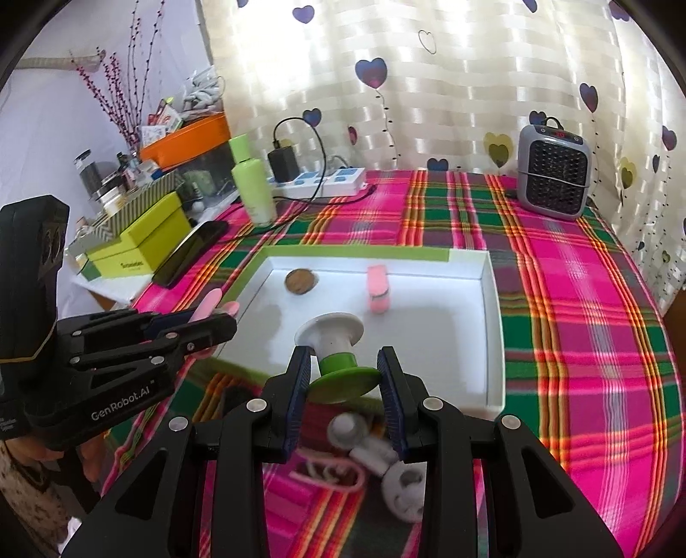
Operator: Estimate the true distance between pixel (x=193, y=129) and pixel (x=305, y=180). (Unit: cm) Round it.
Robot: 29 centimetres
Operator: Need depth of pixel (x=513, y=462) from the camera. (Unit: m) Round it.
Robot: 0.05 metres
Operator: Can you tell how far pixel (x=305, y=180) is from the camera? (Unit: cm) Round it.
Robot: 46 centimetres
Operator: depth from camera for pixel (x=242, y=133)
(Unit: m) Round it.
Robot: 0.52 metres
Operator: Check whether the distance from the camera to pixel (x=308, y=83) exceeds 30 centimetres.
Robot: yes
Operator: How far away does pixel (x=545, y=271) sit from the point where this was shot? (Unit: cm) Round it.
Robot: 22 centimetres
